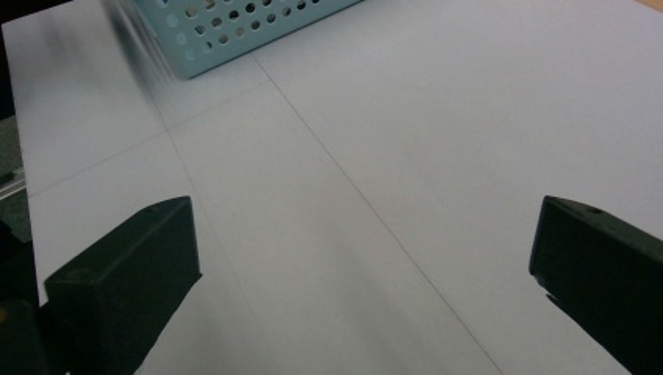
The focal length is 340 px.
[INFO] farther item, point column 288, row 267 vs point column 494, row 117: Point column 494, row 117
[INFO] the plain white table at column 376, row 157 depth from viewpoint: 24cm
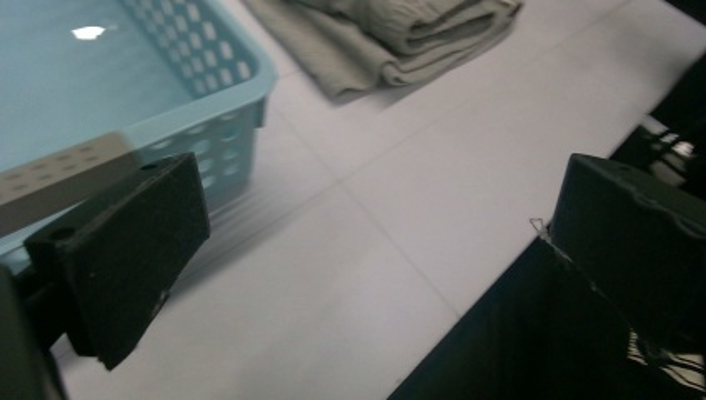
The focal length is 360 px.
[INFO] farther item, point column 42, row 265 vs the garment at column 392, row 37: The garment at column 392, row 37
[INFO] point column 297, row 154 depth from viewpoint: 23cm
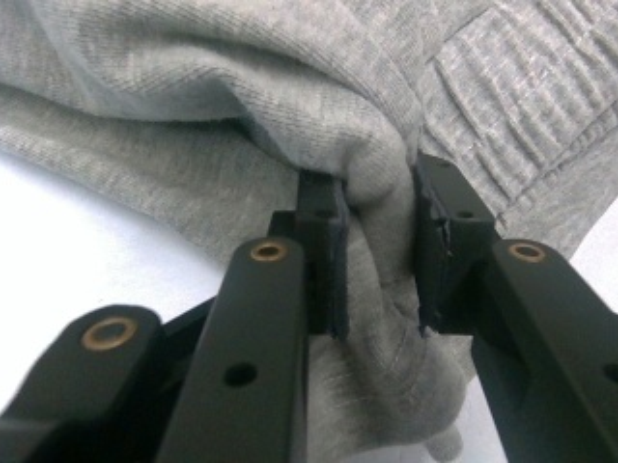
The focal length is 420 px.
[INFO] farther item, point column 161, row 361 vs the knit cloth at column 377, row 193: The knit cloth at column 377, row 193
[INFO] point column 514, row 259 depth from viewpoint: 7cm
